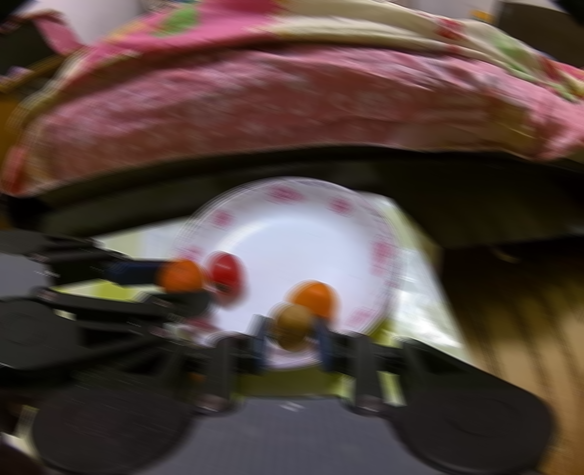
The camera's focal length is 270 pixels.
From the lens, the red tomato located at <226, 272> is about 20 cm away.
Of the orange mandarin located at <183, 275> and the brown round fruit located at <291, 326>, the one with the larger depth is the orange mandarin.
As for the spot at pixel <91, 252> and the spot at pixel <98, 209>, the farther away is the spot at pixel <98, 209>.
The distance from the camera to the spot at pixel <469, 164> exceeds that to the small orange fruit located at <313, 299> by 9 cm.
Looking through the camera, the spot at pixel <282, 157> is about 26 cm away.
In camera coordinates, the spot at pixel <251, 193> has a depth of 26 cm.
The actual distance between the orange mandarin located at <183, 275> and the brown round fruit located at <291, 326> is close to 8 cm.
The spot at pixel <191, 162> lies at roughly 26 cm from the camera.
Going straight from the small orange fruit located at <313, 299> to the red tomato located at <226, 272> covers 7 cm.
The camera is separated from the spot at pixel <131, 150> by 24 cm.
